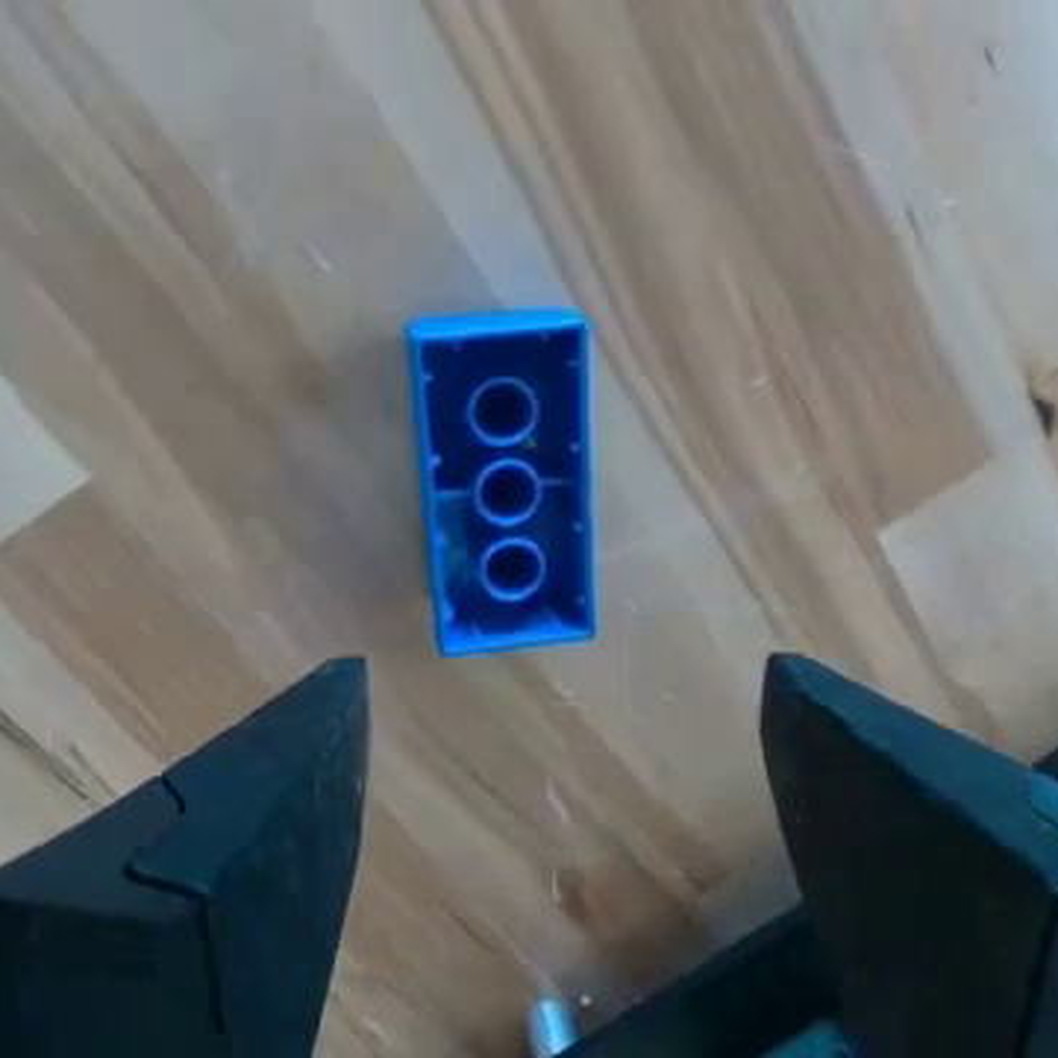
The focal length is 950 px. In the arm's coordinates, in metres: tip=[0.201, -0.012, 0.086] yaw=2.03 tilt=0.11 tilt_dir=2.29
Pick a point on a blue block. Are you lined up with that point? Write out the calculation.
Blue block: pixel (498, 362)
Where the gripper would land: (499, 490)
Error right in the image ≈ -0.001 m
Error up in the image ≈ 0.025 m
Image right, in the arm's axes = (cos(yaw), sin(yaw)) = (cos(2.03), sin(2.03)) = (-0.443, 0.896)
Image up, in the arm's axes = (-sin(yaw), cos(yaw)) = (-0.896, -0.443)
Move = error right · image right + error up · image up = -0.001 · (-0.443, 0.896) + 0.025 · (-0.896, -0.443) = (-0.022, -0.012) m
Target = tip + move = (0.201, -0.012) + (-0.022, -0.012) = (0.179, -0.024) m
Distance to move = √((-0.022)² + (-0.012)²) = 0.025 m
Lined up (within 0.02 m)? 0.025 ≥ 0.02, so no
